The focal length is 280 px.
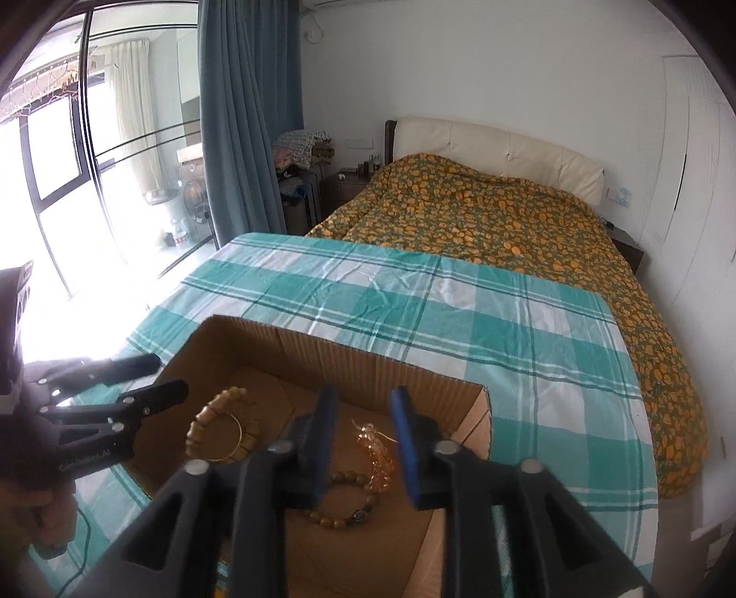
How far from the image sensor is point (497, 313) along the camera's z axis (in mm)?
414

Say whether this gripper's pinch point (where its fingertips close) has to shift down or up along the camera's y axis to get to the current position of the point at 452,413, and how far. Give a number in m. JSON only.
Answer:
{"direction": "down", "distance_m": 0.053}

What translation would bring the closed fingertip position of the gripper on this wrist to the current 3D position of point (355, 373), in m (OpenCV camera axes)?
(-0.008, 0.014, 0.130)

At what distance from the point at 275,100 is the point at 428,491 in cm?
252.7

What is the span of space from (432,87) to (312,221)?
1.514 metres

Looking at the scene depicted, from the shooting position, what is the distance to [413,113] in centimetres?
174.7

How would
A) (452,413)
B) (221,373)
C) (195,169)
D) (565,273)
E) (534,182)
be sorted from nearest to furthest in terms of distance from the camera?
(452,413) → (221,373) → (565,273) → (534,182) → (195,169)

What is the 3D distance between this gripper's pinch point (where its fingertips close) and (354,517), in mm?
155

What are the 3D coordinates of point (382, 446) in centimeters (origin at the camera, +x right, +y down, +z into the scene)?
(1.9, 12.6, 25.7)

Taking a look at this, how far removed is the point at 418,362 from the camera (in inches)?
13.71

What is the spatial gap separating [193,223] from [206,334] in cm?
256.7

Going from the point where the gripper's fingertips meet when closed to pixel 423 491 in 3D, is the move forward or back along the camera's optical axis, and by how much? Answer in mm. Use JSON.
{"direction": "back", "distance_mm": 67}

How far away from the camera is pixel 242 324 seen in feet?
0.907

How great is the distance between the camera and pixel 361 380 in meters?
0.263

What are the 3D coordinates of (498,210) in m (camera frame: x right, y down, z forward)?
(0.836, -0.663, 1.504)

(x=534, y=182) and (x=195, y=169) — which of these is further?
(x=195, y=169)

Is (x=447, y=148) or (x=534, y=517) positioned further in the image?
(x=447, y=148)

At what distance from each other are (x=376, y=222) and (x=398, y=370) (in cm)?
125.9

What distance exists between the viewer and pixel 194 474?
5.9cm

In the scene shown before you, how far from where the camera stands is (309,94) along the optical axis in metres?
1.875

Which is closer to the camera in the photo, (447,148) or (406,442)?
(406,442)

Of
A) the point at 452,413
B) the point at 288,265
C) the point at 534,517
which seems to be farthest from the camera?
the point at 288,265

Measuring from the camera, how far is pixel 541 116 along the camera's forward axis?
4.468 feet

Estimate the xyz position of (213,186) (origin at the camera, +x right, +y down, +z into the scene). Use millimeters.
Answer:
(-912, -804, 1415)

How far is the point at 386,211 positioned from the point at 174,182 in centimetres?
224.6

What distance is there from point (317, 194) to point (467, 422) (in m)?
2.295

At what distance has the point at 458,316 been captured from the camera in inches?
16.15
